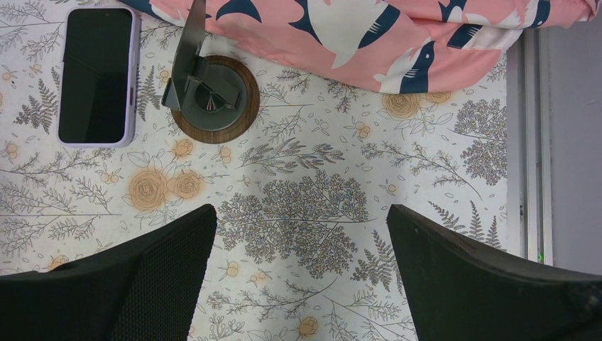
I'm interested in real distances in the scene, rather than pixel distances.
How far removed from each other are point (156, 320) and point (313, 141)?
0.809ft

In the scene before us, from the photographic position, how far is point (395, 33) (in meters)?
0.269

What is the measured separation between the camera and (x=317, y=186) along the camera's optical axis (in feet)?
1.033

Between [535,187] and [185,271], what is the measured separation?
0.348 m

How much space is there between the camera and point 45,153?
12.66 inches

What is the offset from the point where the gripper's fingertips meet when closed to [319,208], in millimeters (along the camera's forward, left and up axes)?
(164, -16, -17)

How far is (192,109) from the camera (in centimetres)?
31.4

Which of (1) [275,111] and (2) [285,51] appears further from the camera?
(1) [275,111]

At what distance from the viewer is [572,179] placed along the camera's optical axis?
0.297 meters

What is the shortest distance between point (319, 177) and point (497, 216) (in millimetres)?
187

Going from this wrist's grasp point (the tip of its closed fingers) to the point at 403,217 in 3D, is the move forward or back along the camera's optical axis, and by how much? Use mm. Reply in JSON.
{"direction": "back", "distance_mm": 20}

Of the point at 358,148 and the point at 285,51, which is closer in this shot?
the point at 285,51

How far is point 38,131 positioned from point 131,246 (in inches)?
13.09

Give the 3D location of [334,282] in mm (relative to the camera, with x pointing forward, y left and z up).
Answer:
(306, -31, -108)

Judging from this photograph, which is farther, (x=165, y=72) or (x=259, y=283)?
(x=165, y=72)

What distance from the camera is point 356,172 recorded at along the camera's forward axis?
31.6 cm

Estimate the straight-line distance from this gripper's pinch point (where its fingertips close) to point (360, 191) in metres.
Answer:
0.175

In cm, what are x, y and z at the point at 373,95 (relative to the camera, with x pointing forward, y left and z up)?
(32.3, -7.3, 8.3)

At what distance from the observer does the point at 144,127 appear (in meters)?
0.323

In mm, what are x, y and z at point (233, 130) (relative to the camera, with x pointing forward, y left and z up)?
(315, 73, 45)

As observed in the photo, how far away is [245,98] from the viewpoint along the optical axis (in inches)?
12.39

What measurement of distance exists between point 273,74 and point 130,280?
0.282m

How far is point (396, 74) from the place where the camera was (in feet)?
0.969

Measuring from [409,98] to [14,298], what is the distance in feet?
1.085

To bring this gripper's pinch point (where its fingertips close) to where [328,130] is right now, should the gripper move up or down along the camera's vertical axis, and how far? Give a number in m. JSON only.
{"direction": "up", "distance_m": 0.064}
